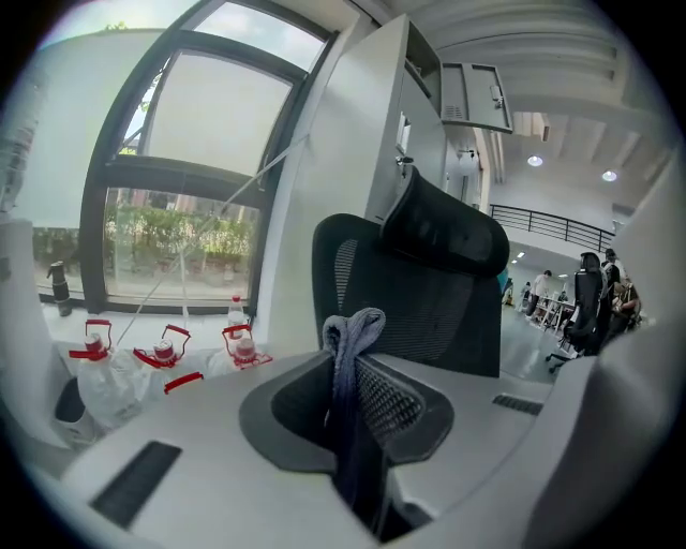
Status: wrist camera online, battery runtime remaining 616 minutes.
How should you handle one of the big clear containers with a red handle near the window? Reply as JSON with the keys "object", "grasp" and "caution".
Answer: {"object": "clear container with red handle", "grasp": "close the gripper around the red handle and lift straight up", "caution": "it may be heavy if full, so lift slowly and keep it upright"}
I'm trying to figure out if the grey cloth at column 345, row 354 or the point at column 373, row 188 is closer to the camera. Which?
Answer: the grey cloth at column 345, row 354
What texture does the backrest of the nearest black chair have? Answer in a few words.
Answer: A fine black mesh
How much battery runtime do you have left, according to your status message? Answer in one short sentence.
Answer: I have 616 minutes of battery runtime remaining.
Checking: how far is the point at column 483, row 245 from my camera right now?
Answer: roughly 31 centimeters
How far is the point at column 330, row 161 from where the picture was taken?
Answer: roughly 39 centimeters
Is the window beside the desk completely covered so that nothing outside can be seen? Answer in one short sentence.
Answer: No, green plants outside can be seen through the lower part of the window.
